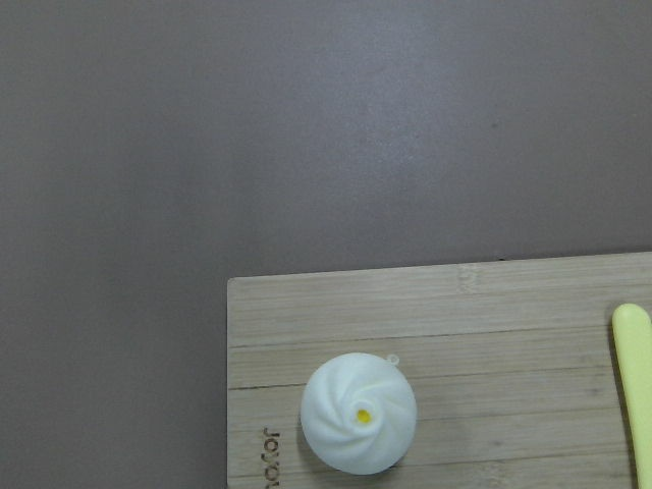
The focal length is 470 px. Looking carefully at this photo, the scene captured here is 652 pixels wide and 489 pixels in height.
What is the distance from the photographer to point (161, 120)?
33.0cm

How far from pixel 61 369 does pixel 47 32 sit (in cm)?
24.8

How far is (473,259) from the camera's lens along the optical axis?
30.3cm

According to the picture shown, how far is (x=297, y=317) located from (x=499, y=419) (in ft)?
0.41

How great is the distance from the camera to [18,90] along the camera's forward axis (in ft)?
1.11

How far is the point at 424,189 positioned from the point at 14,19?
1.089ft

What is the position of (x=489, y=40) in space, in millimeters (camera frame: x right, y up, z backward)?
(120, 150, -349)

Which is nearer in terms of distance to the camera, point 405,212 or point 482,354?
point 482,354

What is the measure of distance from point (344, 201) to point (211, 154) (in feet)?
0.32

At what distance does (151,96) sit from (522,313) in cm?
28.7

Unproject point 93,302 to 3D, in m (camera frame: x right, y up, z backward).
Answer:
(-0.147, -0.037, -0.296)

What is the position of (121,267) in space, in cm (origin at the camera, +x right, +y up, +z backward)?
(-13.2, -1.6, -30.2)

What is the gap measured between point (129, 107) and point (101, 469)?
23.5cm

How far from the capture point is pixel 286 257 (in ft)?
1.00

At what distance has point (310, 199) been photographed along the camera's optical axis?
315 millimetres

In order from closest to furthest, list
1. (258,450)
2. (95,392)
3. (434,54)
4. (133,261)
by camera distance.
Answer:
(258,450) < (95,392) < (133,261) < (434,54)

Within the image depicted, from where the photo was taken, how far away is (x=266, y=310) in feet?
0.91

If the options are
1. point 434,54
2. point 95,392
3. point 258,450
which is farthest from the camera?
point 434,54

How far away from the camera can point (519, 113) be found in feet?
1.09

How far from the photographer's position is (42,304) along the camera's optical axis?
0.29 m

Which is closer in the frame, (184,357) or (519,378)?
(519,378)

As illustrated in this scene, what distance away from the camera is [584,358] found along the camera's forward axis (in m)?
0.27

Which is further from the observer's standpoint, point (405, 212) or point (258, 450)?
point (405, 212)
